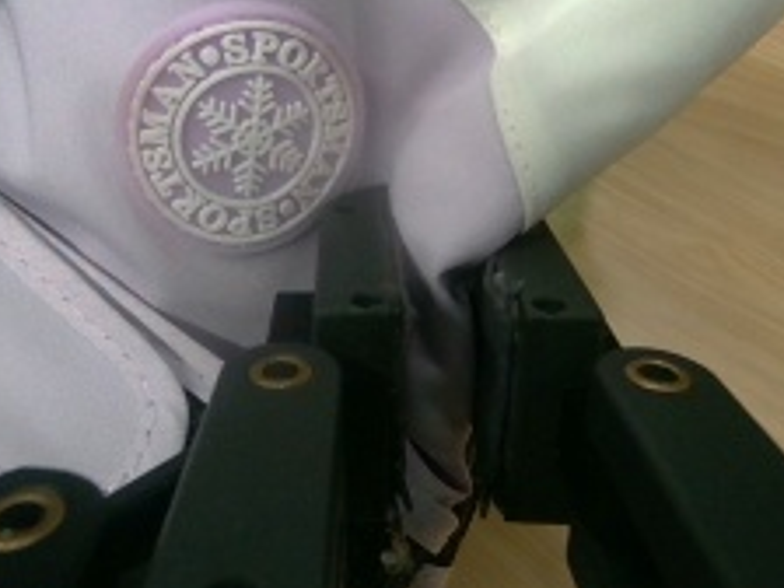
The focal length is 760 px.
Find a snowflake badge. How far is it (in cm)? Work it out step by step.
Location: (243, 113)
Edge pixels: (225, 244), (258, 19)
Apparent size = √((258 − 225)² + (244 − 19)²) = 227 px
True size ≈ 2.8 cm
Distance from the camera = focal length × true size ÷ apparent size = 760 × 2.8 ÷ 227 = 9.4 cm
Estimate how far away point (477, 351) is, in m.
0.09
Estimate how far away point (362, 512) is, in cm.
8.0
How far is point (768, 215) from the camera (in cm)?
29.6
